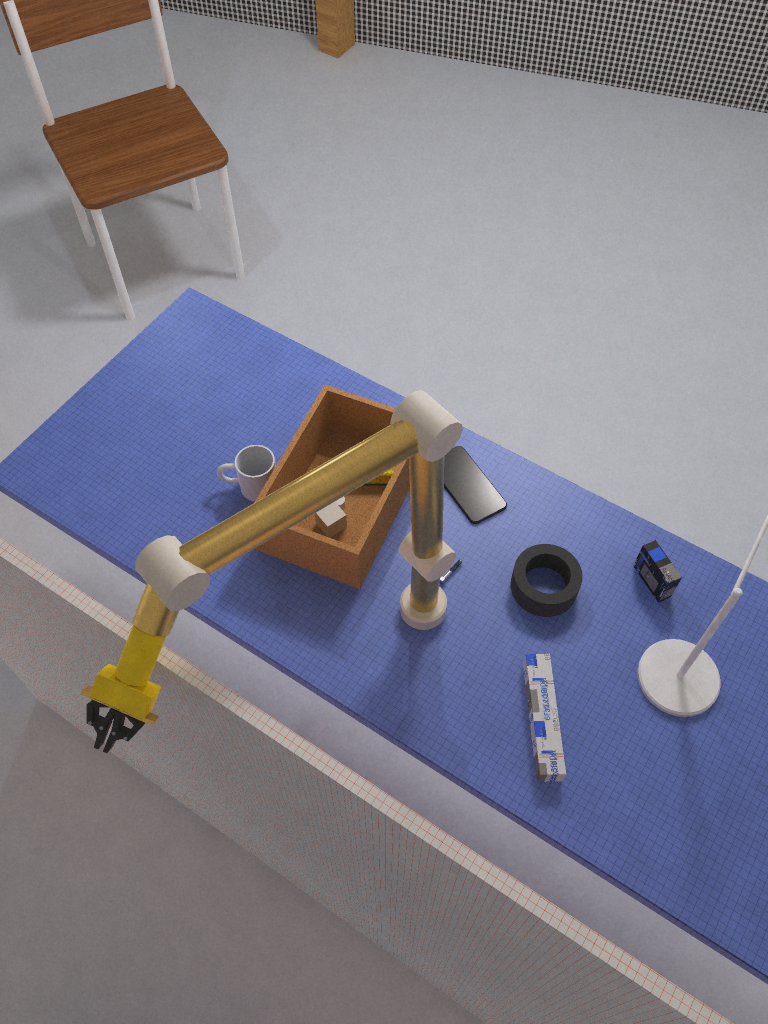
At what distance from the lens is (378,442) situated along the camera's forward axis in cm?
109.5

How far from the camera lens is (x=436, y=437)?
108.7 cm

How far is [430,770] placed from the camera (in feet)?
7.139

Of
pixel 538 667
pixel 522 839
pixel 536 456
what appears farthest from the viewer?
pixel 536 456

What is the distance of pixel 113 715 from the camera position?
1092 millimetres

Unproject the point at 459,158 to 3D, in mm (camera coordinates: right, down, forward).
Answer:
(273, -1280, 3365)

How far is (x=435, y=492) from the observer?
121.9 cm

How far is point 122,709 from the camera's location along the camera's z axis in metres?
1.083

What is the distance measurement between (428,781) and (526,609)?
0.766 meters

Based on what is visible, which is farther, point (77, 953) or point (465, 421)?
point (465, 421)

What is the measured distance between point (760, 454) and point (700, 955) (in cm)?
136.6

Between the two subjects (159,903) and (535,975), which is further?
(159,903)

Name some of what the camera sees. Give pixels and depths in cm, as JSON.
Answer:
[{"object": "box", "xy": [657, 571], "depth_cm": 154.1}, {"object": "phone", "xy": [470, 487], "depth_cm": 169.6}]

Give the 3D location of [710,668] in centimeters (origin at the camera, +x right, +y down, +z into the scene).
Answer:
(52.7, 25.3, 150.1)

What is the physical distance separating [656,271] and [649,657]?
191.2 cm

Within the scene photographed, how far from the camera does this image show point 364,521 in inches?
65.50

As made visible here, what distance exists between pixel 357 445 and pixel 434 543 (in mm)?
289

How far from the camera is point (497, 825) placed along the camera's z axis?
2.109m
